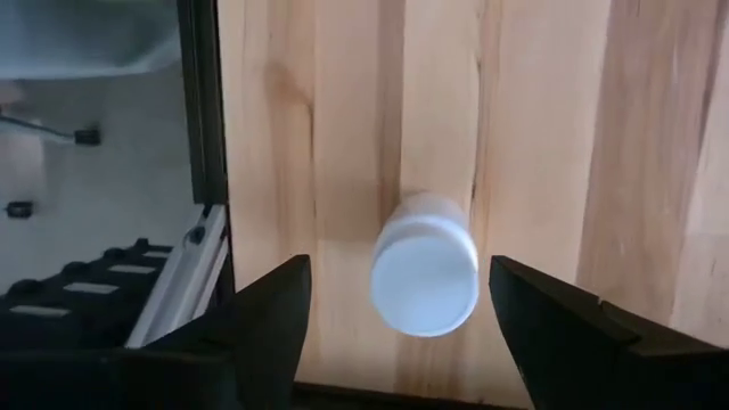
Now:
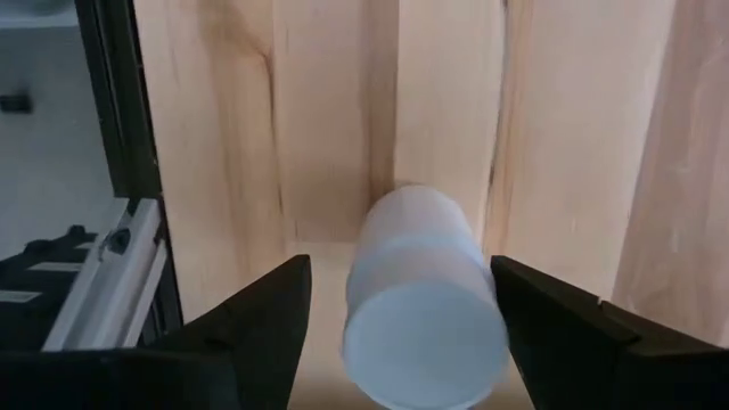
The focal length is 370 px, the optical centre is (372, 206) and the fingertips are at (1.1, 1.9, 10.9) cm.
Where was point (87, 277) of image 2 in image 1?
[173, 263]
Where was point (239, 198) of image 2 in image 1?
[284, 205]
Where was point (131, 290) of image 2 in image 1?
[202, 276]
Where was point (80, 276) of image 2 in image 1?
[167, 263]
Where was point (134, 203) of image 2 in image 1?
[208, 208]
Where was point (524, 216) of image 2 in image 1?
[500, 222]
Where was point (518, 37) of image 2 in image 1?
[490, 91]
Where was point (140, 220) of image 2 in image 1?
[213, 220]
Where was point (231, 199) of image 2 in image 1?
[278, 206]
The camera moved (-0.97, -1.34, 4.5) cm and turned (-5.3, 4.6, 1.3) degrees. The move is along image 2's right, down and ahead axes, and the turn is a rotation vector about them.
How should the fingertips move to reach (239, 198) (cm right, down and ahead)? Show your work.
Match in image 1: (284, 205)
Lens distortion: small
With the camera's turn undone = (284, 205) rotated by (5.3, -4.6, -1.3) degrees = (251, 173)
Parallax in y = 173 - 198 = -25 px
Pixels from centre = 173 - 206 = -33 px
Depth = (focal length · move down - pixels from centre · move ahead) / parallax = (370 · (-1.34) - (-33) · 4.5) / (-25) = (-495.8 - (-148.5)) / (-25) = -347.3 / (-25) = 13.9 cm
Right of the camera = (x - centre x) · depth / focal length = (239 - 372) · 13.9 / 370 = -5.0 cm
Down from the camera = (y - centre y) · depth / focal length = (198 - 206) · 13.9 / 370 = -0.3 cm
Offset = (right, down, depth) - fingertips = (-5.0, -0.3, 13.9) - (1.1, 1.9, 10.9) = (-6.1, -2.2, 3.0) cm
Is that point where the fingertips would close? no
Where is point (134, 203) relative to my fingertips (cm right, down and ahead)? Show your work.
Match in image 1: (208, 208)
Lens distortion: small
With the camera's turn undone = (208, 208) rotated by (5.3, -4.6, -1.3) degrees = (170, 177)
Parallax in x = 170 - 134 = 36 px
Pixels from centre = 170 - 372 = -202 px
Depth = (focal length · move right - pixels from centre · move ahead) / parallax = (370 · (-0.97) - (-202) · 4.5) / 36 = (-358.9 - (-909)) / 36 = 550.1 / 36 = 15.3 cm
Right of the camera ≈ -10.0 cm
Down from the camera ≈ -0.1 cm
Offset = (right, down, depth) - fingertips = (-10.0, -0.1, 15.3) - (1.1, 1.9, 10.9) = (-11.1, -2.0, 4.4) cm
Is that point where the fingertips would close? no
